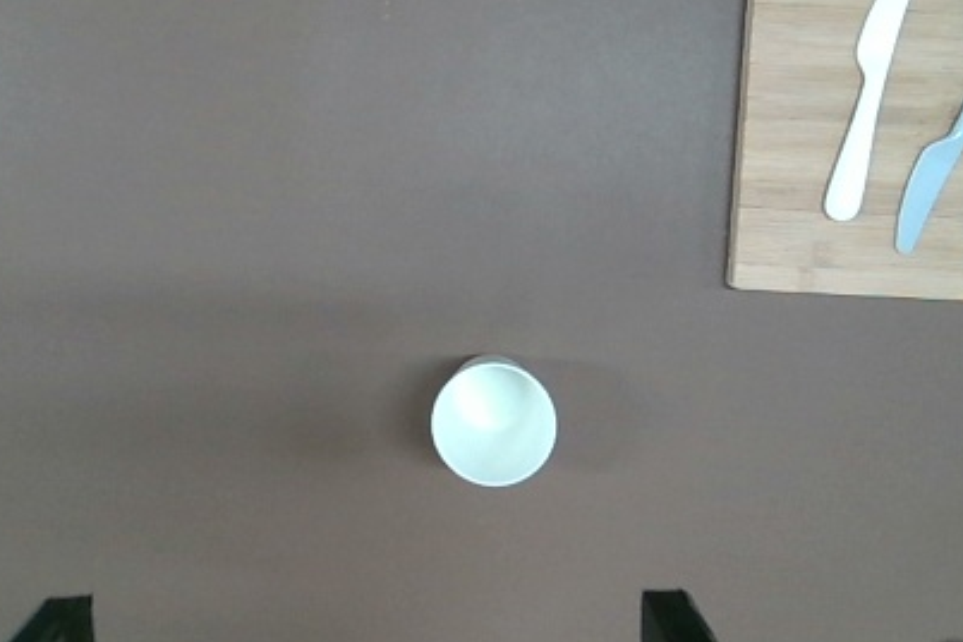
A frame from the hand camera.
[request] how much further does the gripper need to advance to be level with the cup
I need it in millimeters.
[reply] 399 millimeters
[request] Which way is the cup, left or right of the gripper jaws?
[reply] right
